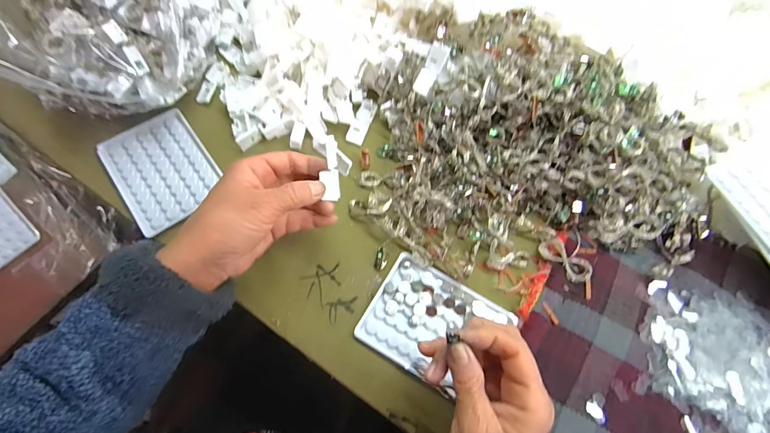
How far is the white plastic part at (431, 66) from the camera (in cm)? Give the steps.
Edges: (443, 45), (420, 94)
Actual span ≈ 5.8 cm
Apparent span = √((443 - 420)² + (94 - 45)²) = 54 px
Focal length ≈ 380 px
Depth = focal length × actual span / apparent span = 380 × 5.8 / 54 = 40.8 cm
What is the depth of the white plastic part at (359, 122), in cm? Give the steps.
Edges: (371, 99), (352, 144)
Actual span ≈ 5.6 cm
Apparent span = √((371 - 352)² + (144 - 99)²) = 49 px
Depth = focal length × actual span / apparent span = 380 × 5.6 / 49 = 43.4 cm
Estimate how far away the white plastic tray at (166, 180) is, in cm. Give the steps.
Edges: (136, 125), (189, 215)
Actual span ≈ 11.2 cm
Apparent span = √((189 - 136)² + (215 - 125)²) = 104 px
Depth = focal length × actual span / apparent span = 380 × 11.2 / 104 = 40.9 cm
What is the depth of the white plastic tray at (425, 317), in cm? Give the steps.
Edges: (400, 254), (517, 325)
Actual span ≈ 13.0 cm
Apparent span = √((517 - 400)² + (325 - 254)²) = 137 px
Depth = focal length × actual span / apparent span = 380 × 13.0 / 137 = 36.1 cm
